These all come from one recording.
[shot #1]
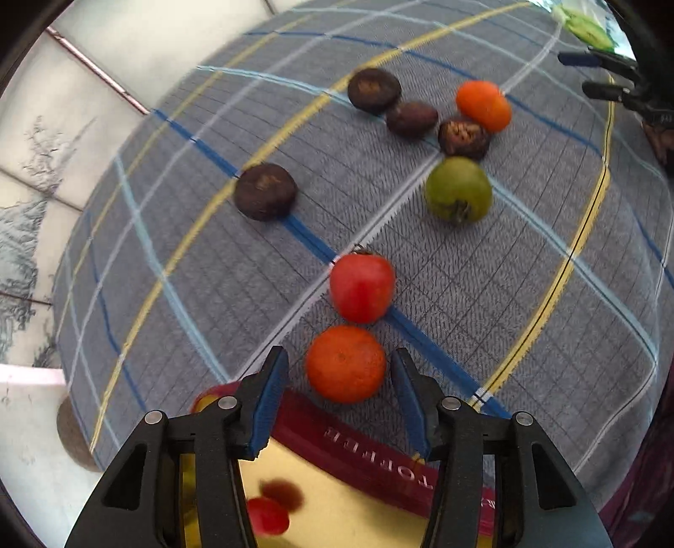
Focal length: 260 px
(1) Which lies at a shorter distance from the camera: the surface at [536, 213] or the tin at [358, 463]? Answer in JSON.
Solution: {"result": "tin at [358, 463]"}
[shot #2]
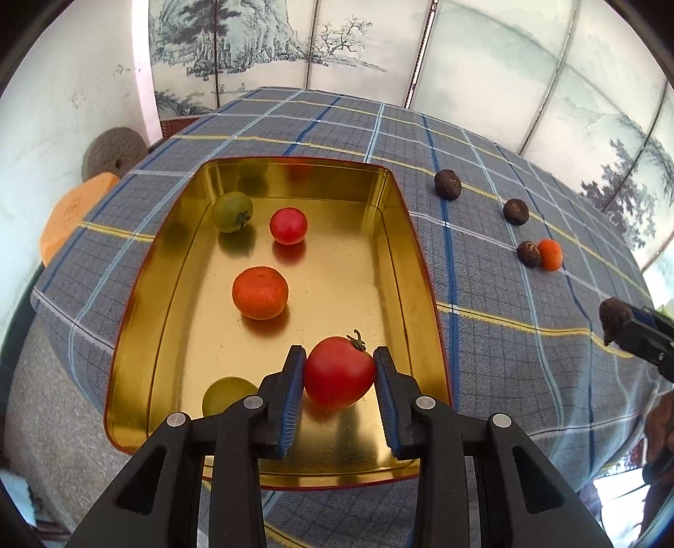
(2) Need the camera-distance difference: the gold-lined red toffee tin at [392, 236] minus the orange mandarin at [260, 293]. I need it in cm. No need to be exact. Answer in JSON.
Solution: {"result_cm": 6}
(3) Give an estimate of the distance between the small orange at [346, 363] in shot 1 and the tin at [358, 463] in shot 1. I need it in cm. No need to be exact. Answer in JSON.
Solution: {"result_cm": 5}
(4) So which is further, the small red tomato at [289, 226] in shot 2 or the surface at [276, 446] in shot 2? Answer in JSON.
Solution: {"result": "small red tomato at [289, 226] in shot 2"}
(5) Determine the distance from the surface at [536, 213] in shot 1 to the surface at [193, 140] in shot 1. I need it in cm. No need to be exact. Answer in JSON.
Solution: {"result_cm": 31}
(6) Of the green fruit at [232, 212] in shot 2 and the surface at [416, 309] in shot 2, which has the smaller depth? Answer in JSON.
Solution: {"result": "surface at [416, 309] in shot 2"}
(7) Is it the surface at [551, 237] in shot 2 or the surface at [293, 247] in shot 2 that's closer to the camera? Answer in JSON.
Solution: {"result": "surface at [293, 247] in shot 2"}
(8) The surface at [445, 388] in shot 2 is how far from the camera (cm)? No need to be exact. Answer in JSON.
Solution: {"result_cm": 11}
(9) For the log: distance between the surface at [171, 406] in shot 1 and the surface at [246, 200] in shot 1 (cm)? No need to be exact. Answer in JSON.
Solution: {"result_cm": 16}
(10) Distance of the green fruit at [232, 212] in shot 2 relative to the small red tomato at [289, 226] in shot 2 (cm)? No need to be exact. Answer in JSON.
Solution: {"result_cm": 5}
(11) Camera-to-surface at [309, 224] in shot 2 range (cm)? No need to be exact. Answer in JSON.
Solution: {"result_cm": 23}
